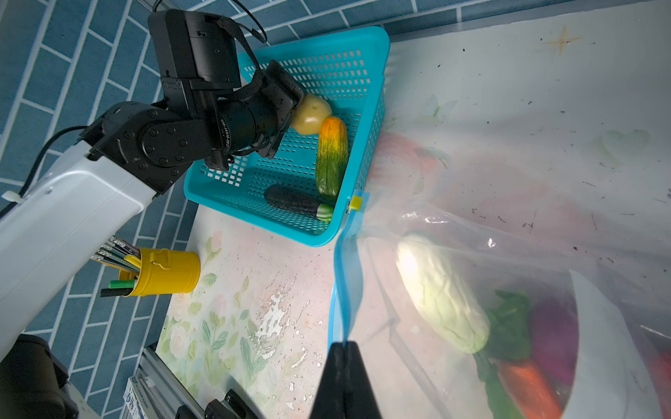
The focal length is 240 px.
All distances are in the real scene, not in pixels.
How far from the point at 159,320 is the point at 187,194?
40.8 centimetres

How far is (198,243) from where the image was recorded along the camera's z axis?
0.575 m

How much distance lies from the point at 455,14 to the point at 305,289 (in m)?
0.471

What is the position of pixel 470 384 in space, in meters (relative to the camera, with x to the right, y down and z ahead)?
(0.147, 0.176, 0.269)

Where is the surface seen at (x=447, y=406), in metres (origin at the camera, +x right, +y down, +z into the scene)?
(0.125, 0.206, 0.277)

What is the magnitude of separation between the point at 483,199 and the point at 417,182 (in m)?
0.085

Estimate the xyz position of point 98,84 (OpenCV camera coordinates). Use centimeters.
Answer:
(-46.9, -24.5, 45.6)

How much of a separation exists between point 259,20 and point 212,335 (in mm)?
617

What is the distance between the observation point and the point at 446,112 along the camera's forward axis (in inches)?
13.31

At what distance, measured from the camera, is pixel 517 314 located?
0.853 ft

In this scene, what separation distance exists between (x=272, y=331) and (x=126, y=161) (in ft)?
1.084

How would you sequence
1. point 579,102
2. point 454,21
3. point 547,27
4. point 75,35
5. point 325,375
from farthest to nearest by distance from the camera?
point 75,35 → point 454,21 → point 547,27 → point 579,102 → point 325,375

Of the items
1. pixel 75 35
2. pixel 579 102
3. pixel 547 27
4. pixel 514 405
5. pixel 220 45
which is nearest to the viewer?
pixel 220 45

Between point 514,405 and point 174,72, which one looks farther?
point 514,405

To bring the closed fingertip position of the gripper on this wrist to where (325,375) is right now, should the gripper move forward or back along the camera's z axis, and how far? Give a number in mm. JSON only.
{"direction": "back", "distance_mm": 19}

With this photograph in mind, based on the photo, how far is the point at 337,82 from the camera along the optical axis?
1.268ft

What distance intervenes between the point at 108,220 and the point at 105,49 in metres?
0.490

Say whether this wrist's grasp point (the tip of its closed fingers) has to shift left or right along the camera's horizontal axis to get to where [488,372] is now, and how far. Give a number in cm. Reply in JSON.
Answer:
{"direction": "right", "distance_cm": 16.4}

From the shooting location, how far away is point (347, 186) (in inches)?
10.73

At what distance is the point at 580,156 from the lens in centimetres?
25.9

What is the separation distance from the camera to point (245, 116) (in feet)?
0.864

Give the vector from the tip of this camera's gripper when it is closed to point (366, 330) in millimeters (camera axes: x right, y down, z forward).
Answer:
(37, 99, 244)

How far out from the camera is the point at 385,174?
1.201 feet

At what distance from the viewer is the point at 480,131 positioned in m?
0.313

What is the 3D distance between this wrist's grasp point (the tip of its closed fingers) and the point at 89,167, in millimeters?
217

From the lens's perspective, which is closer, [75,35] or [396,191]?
[396,191]
